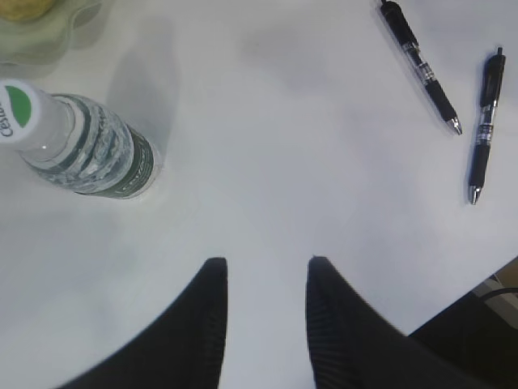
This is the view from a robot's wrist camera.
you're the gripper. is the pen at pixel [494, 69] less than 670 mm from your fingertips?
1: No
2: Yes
2
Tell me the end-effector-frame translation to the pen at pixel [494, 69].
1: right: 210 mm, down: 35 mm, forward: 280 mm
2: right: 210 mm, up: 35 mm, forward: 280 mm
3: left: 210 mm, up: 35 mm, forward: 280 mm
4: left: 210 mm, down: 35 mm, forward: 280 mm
2
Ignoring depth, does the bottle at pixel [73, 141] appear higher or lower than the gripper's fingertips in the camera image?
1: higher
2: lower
1
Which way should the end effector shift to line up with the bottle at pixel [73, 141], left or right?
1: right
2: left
2
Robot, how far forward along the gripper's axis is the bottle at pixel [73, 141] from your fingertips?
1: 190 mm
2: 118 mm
2
